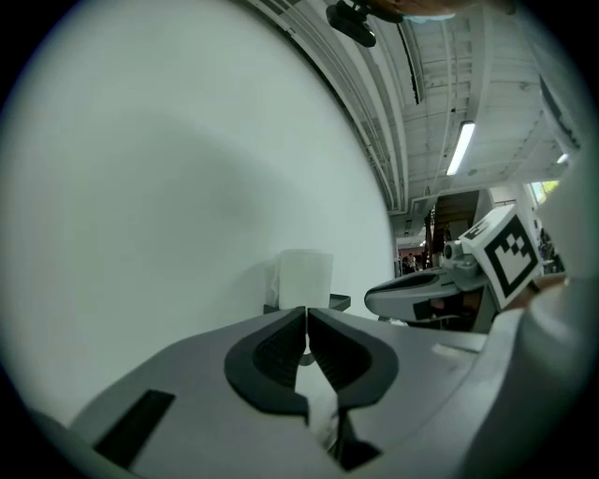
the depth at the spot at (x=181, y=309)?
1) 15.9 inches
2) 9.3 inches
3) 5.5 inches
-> 3
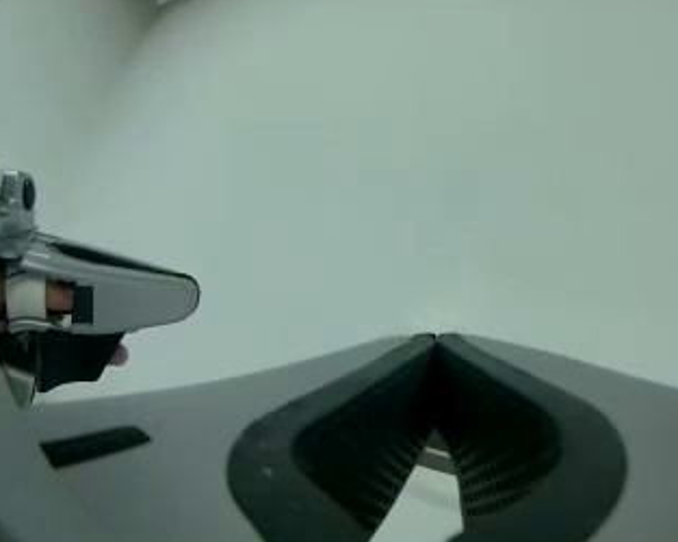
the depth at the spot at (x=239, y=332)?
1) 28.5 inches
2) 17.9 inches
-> 1
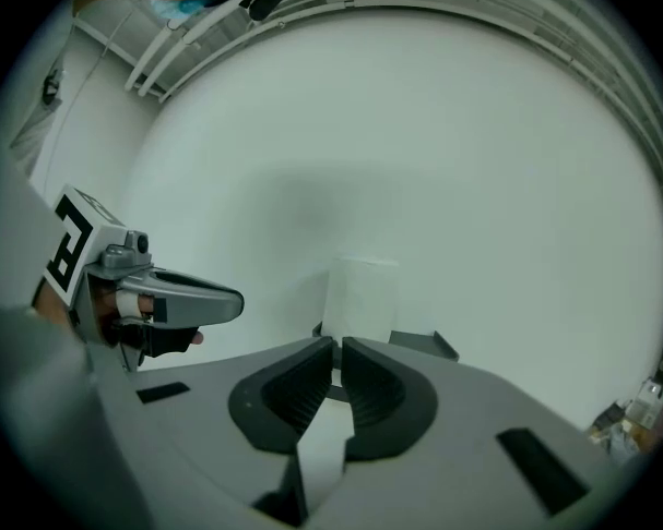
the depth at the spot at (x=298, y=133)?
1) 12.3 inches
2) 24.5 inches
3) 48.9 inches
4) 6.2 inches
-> 1
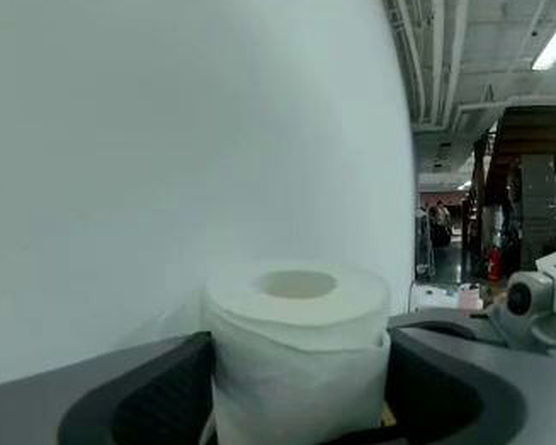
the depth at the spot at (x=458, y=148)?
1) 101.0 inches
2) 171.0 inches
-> 2
